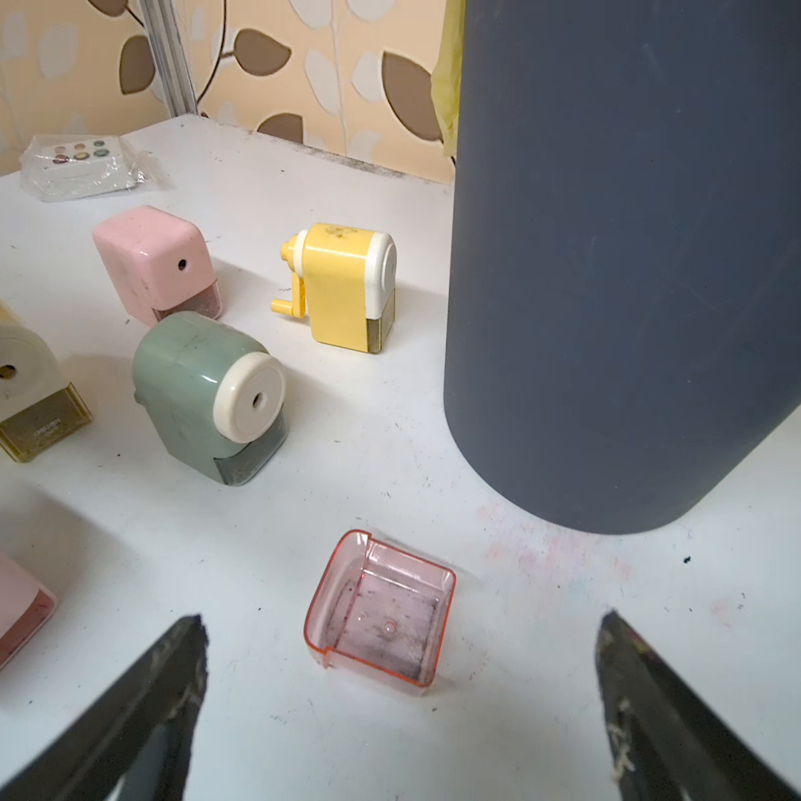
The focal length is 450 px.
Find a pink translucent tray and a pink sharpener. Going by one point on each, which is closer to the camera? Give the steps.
Pink translucent tray: pixel (380, 605), depth ≈ 23.9 cm
Pink sharpener: pixel (153, 248), depth ≈ 32.3 cm
Depths: 23.9 < 32.3
Closer to the camera: pink translucent tray
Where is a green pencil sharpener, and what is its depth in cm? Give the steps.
Position in the image: (206, 374)
Opposite edges: (135, 354), (283, 437)
Apparent span = √((283 - 135)² + (437 - 354)²) = 170 px
Physical span ≈ 9.6 cm
Distance from the camera = focal length · physical span / apparent span = 450 · 9.6 / 170 = 25.4 cm
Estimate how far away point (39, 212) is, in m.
0.514
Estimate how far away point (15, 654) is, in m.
0.216
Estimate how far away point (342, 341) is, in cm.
36.4
